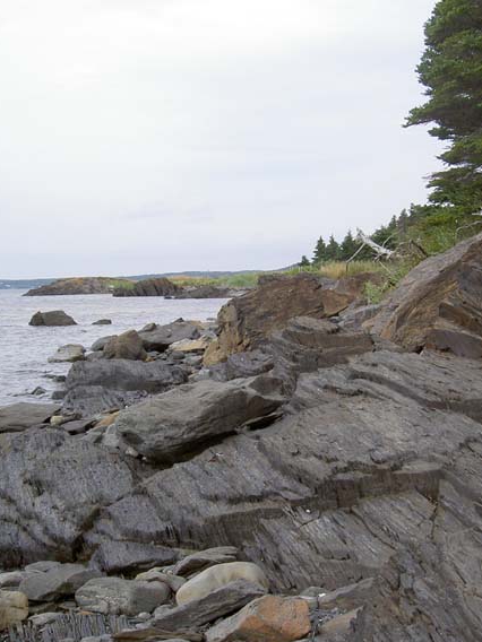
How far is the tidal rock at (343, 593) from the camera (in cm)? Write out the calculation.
Edge pixels: (317, 604), (374, 585)
Actual size ≈ 27.9 cm
Size in pixels = √((374 - 317)² + (604 - 585)²) = 60 px
Focal length ≈ 1020 px
Distance from the camera = focal length · actual size / size in pixels = 1020 · 27.9 / 60 = 474.3 cm
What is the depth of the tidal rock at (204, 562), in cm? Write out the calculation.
Edge pixels: (171, 571), (238, 549)
Actual size ≈ 37.6 cm
Size in pixels = √((238 - 171)² + (571 - 549)²) = 71 px
Distance from the camera = focal length · actual size / size in pixels = 1020 · 37.6 / 71 = 540.2 cm
